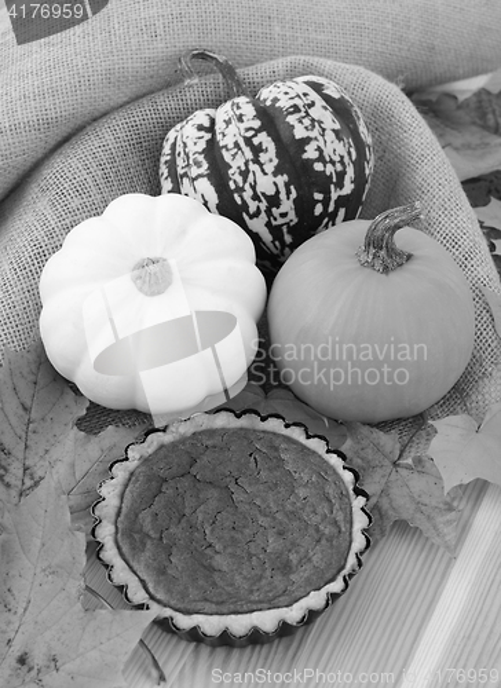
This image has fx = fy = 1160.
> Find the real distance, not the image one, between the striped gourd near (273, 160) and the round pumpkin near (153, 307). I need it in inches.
That's roughly 4 in.
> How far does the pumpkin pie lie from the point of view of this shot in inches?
Roughly 20 in.
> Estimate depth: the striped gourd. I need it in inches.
23 in from the camera.
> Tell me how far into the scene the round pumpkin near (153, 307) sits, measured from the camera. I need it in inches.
Its depth is about 22 in.
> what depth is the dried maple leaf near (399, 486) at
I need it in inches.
21 in, roughly.
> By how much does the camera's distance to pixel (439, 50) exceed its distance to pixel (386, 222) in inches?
Around 7 in, I think.
